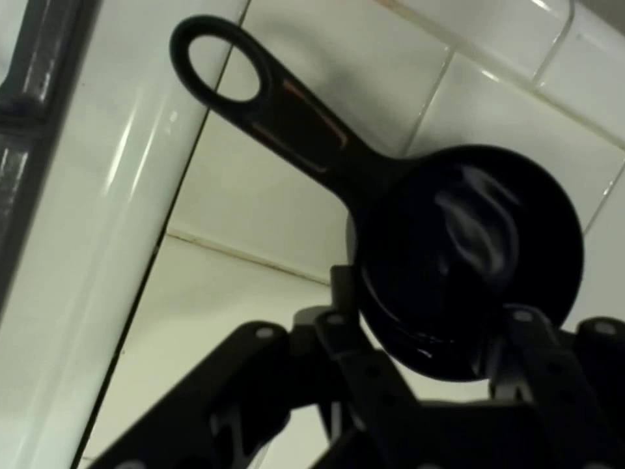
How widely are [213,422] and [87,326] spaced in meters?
0.131

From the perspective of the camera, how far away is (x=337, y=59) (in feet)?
0.610

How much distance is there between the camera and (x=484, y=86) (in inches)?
7.99

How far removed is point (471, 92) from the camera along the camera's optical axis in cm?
20.3

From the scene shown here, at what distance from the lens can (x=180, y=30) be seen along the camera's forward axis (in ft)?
0.551

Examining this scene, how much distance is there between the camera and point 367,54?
18.8 centimetres

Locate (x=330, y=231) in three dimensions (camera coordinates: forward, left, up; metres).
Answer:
(0.209, -0.008, 0.001)

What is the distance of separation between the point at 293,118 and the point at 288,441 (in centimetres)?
16.8

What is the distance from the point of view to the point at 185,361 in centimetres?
21.3

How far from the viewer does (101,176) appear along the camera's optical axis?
181 millimetres

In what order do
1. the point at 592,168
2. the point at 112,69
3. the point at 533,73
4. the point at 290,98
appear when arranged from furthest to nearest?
the point at 592,168 → the point at 533,73 → the point at 112,69 → the point at 290,98

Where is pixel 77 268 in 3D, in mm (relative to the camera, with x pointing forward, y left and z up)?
(190, 92, -13)

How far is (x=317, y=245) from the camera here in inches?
8.25

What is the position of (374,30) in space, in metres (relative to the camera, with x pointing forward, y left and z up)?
(0.185, -0.024, 0.079)

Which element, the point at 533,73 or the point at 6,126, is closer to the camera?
the point at 6,126

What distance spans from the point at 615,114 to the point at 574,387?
182 mm

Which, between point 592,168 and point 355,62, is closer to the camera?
point 355,62

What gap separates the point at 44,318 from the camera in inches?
7.60

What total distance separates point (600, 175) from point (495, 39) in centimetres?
9.0

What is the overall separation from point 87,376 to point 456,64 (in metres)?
0.204

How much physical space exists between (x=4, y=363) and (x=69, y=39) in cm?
13.0

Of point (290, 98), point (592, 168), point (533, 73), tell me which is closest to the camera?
point (290, 98)
